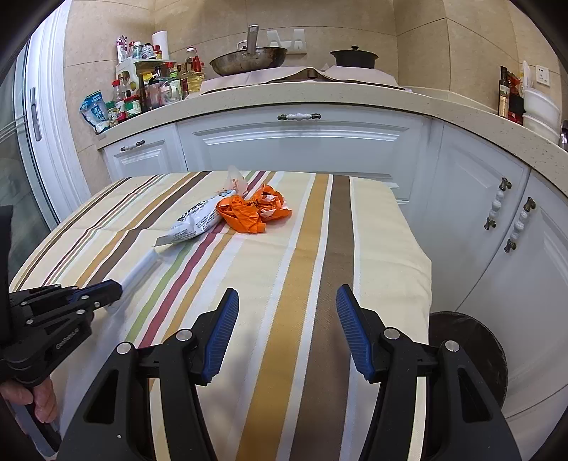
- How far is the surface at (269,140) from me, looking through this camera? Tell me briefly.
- Approximately 59.4 cm.
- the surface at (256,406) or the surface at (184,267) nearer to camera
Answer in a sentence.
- I'd say the surface at (256,406).
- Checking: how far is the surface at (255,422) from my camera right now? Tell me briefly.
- Around 10.0 cm.
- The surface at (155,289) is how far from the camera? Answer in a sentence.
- I'd say 19.0 cm.
